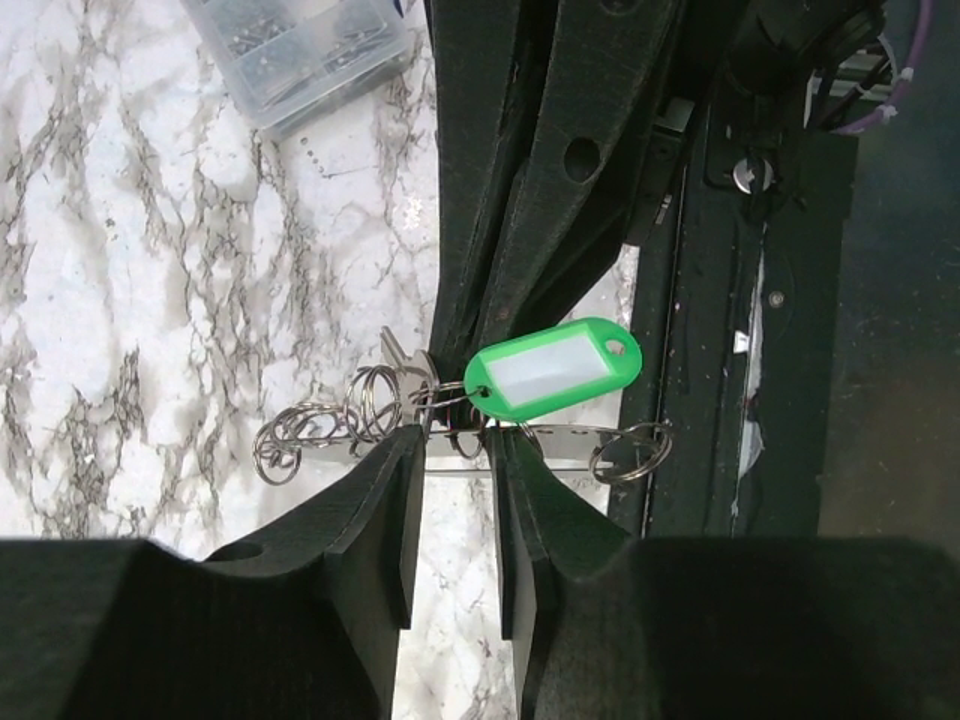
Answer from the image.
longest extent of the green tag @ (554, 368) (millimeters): 44
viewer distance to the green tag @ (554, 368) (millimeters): 142
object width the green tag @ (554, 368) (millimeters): 19
